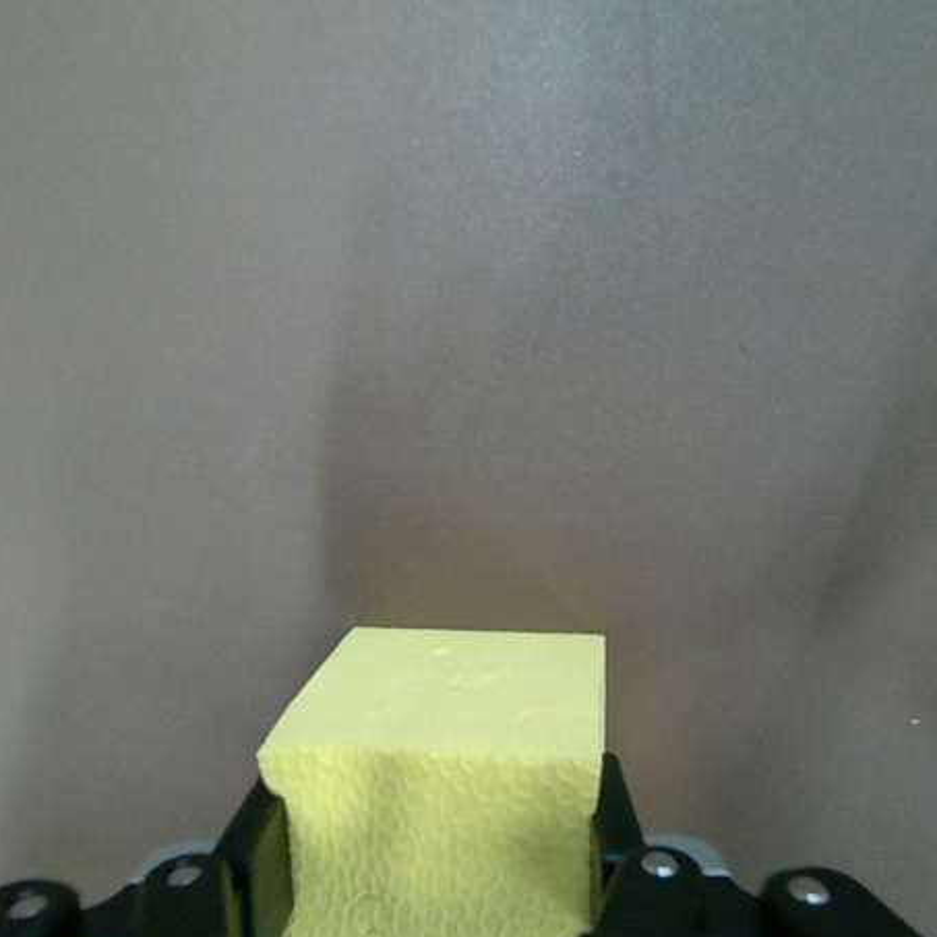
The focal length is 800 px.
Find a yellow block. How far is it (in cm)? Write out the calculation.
Location: (433, 764)
Edge pixels: (288, 810), (592, 810)
Span in the image = 592 - 288 = 304 px
True span ≈ 5.2 cm
Distance from the camera = focal length · true span / span in the image = 800 · 5.2 / 304 = 13.7 cm
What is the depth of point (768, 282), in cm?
16.8
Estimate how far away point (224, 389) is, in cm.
18.7
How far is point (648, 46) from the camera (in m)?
0.162
